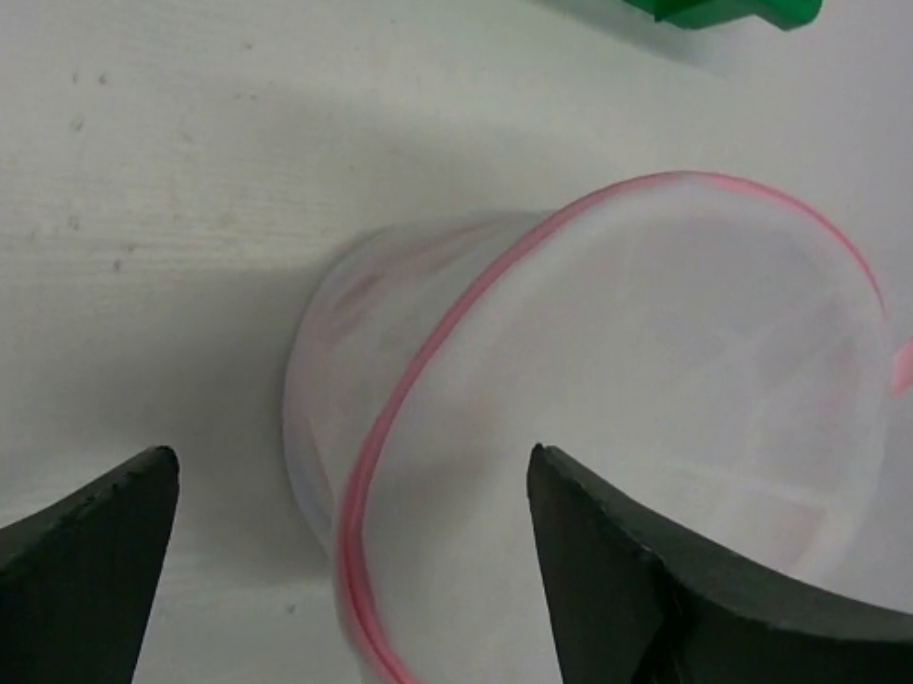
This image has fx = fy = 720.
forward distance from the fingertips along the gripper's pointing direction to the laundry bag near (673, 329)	0.037 m
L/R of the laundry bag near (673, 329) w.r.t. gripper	right
